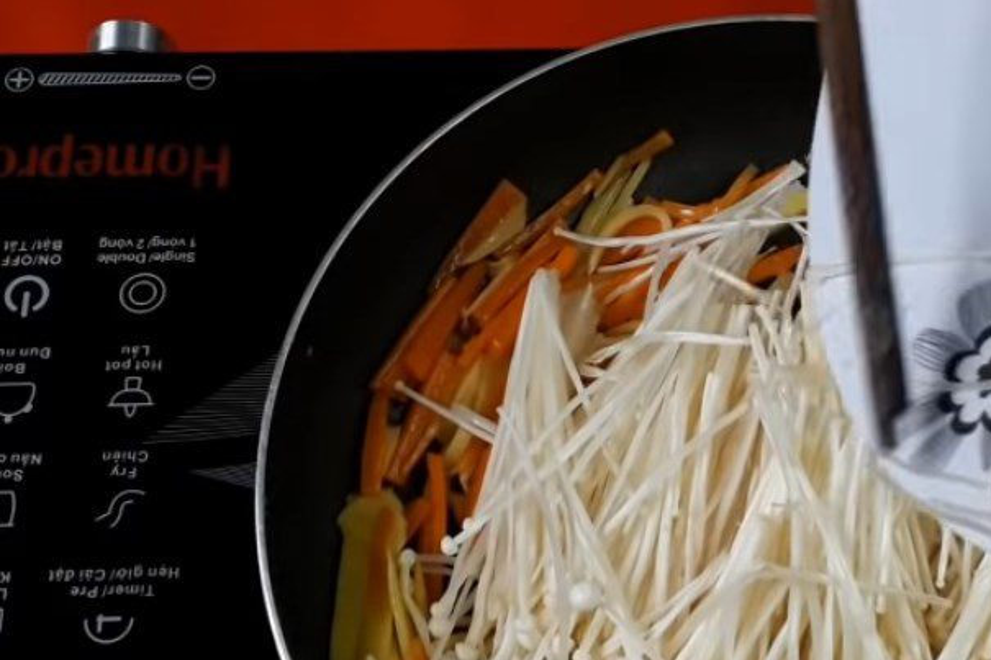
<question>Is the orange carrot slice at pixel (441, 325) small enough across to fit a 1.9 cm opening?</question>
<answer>Yes.</answer>
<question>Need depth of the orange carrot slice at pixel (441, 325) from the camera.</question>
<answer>Around 53.1 cm.</answer>
